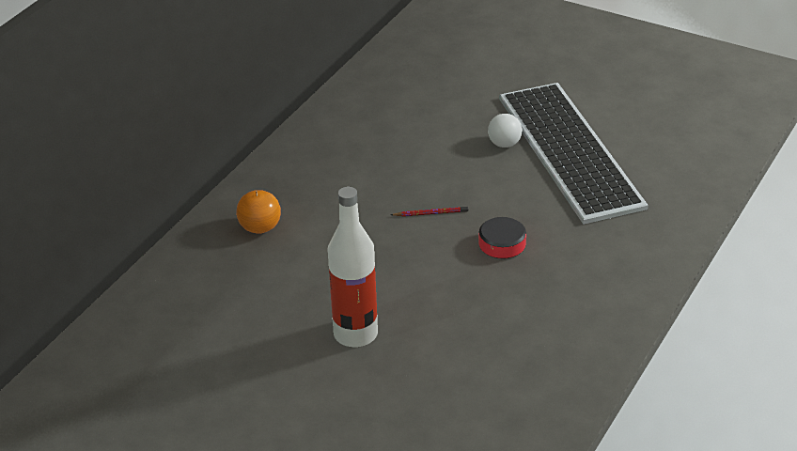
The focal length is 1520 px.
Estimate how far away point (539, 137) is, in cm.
299.1
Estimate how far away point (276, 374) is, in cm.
252.0
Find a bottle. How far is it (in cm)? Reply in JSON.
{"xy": [352, 276], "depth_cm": 246.7}
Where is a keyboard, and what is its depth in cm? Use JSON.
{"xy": [572, 154], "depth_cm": 294.5}
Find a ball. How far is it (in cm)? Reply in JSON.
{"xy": [505, 130], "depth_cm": 295.0}
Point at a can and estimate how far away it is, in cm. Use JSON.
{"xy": [502, 238], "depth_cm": 272.5}
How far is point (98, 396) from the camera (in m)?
2.489
